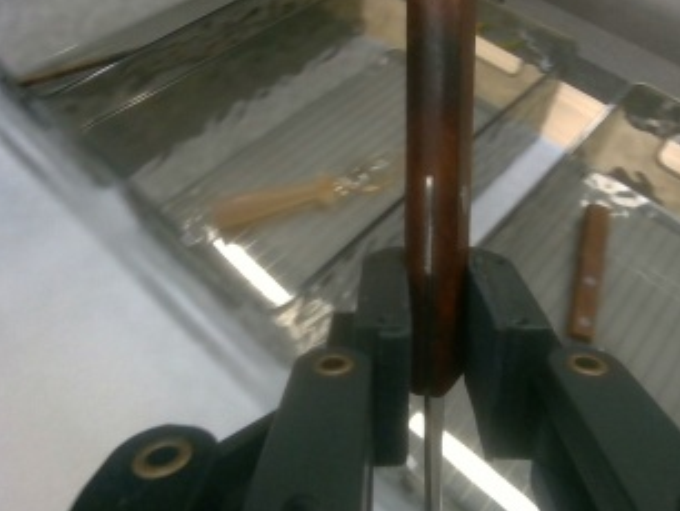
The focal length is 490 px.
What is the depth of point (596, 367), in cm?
7.1
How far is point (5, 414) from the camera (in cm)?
24.1
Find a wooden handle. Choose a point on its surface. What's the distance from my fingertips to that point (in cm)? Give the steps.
Where the fingertips would meet: at (428, 281), depth ≈ 11.2 cm
Wooden handle: at (238, 212), depth ≈ 29.9 cm
Ahead = object depth − fingertip depth = 29.9 − 11.2 = 18.7 cm
Right of the fingertips ≈ -10.3 cm
Down from the fingertips ≈ -3.2 cm
Straight-line distance = √(ahead² + right² + down²) = √(18.7² + (-10.3)² + (-3.2)²) = 21.6 cm
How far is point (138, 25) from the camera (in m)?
0.415
